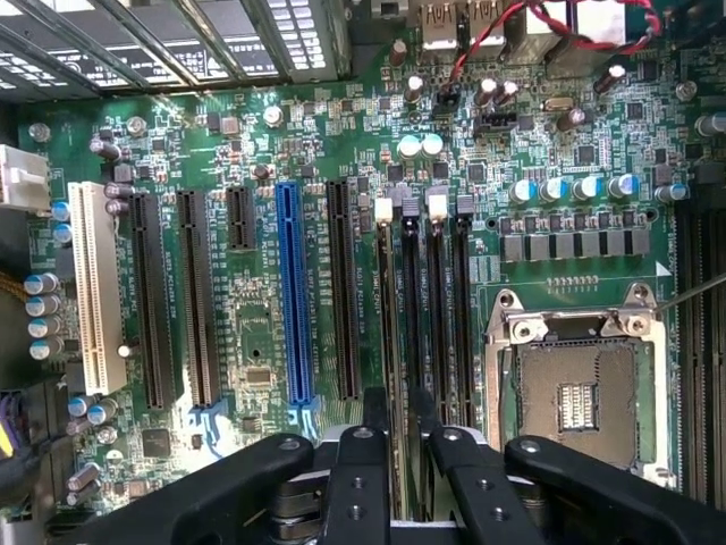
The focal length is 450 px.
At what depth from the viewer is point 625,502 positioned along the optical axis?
80mm

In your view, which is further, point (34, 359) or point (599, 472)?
point (34, 359)

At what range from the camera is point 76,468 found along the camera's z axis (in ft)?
0.64

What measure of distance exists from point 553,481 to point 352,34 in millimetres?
170

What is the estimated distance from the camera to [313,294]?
0.19 meters

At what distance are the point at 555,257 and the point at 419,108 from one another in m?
0.08

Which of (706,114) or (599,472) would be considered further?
(706,114)

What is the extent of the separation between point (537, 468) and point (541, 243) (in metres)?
0.11

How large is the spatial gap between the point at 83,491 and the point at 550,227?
0.746 feet

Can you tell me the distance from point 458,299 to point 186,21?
13.9 cm

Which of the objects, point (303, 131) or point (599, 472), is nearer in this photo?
point (599, 472)

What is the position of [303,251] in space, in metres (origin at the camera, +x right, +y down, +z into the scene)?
(-0.025, -0.011, 0.187)

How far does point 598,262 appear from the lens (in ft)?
0.61

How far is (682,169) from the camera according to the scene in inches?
7.24

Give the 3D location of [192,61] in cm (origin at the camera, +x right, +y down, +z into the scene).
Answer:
(-7.2, -9.2, 18.9)

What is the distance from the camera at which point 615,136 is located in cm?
18.4

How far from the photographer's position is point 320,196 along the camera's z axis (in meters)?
0.19

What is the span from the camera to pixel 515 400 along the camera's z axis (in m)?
0.19

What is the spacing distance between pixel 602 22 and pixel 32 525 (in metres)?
0.30

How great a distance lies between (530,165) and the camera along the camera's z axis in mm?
185

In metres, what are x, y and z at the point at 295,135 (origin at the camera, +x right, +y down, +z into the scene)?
(-0.028, -0.060, 0.188)
